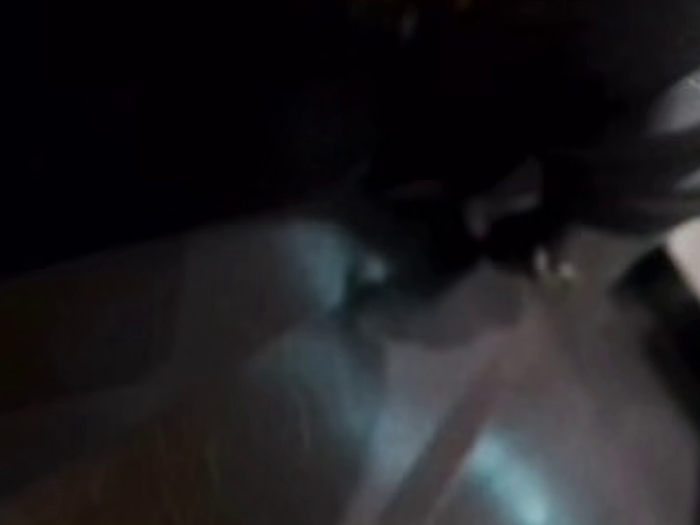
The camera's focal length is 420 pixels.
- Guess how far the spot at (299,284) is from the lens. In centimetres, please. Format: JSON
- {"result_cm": 7.6}
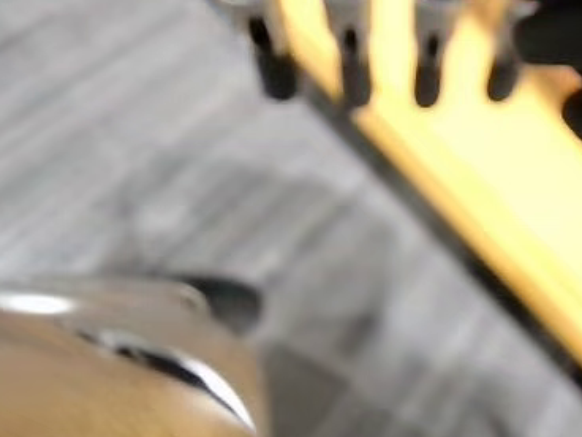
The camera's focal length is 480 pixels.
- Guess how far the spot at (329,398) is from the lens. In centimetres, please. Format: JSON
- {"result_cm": 52.0}
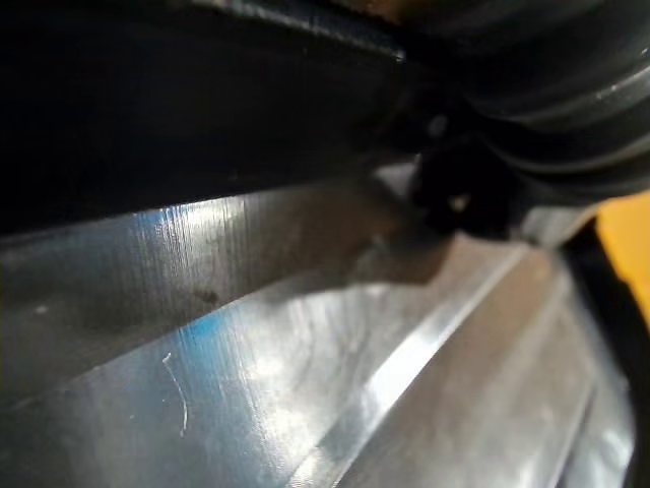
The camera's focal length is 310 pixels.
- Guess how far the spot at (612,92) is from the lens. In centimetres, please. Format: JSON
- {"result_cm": 7.4}
